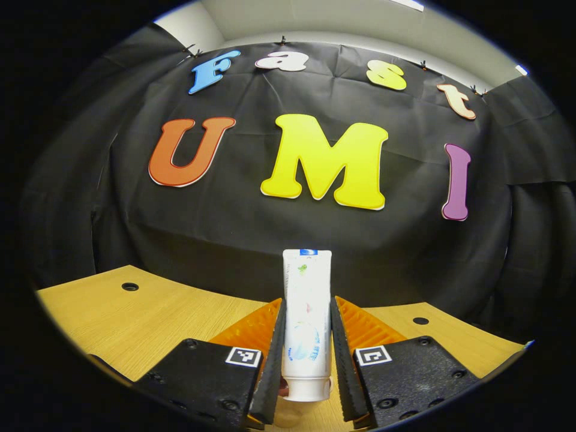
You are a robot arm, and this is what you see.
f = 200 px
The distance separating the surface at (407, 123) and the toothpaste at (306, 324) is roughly 28.1 in.
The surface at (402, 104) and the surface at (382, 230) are 21.7 in apart.
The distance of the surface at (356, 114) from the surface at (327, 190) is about 12.3 in.
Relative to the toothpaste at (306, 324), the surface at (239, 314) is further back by 10.6 in.
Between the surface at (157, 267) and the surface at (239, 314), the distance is 12.5 in.
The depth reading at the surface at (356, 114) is 20.0 in.
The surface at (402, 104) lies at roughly 20.0 in from the camera.
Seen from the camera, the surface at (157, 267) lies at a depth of 18.6 in.
